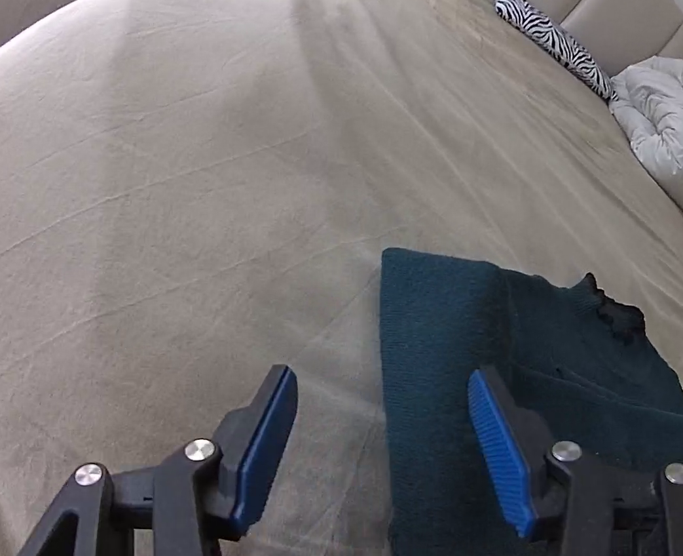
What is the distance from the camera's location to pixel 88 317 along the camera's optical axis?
13.1cm

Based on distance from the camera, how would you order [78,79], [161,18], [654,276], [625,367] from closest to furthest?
1. [78,79]
2. [161,18]
3. [625,367]
4. [654,276]

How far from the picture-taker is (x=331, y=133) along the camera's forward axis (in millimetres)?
252

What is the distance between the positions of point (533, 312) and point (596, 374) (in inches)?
3.59

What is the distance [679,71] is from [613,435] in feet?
4.581

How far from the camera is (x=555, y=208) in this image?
1.250ft

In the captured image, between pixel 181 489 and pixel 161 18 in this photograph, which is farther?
pixel 161 18

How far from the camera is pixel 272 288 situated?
177mm

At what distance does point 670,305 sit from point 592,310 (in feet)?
0.983

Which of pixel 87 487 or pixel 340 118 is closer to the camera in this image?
pixel 87 487

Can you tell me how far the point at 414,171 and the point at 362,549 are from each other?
23.9cm

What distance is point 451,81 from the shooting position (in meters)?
0.416

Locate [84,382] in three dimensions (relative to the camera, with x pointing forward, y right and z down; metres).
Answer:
(0.119, -0.093, 0.037)

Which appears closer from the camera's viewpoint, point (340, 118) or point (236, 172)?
point (236, 172)

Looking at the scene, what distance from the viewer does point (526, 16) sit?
1026mm

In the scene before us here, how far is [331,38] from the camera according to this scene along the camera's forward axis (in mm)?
325

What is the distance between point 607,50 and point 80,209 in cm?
178.2

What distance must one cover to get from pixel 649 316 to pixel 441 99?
0.359m

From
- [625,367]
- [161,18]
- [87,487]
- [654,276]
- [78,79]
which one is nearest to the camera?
[87,487]

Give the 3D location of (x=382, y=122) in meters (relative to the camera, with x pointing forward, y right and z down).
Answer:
(0.291, 0.030, -0.118)

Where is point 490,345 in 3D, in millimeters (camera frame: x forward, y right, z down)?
(191, 74, 34)

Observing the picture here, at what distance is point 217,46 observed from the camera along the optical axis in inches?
9.67

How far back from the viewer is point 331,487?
14.3 cm
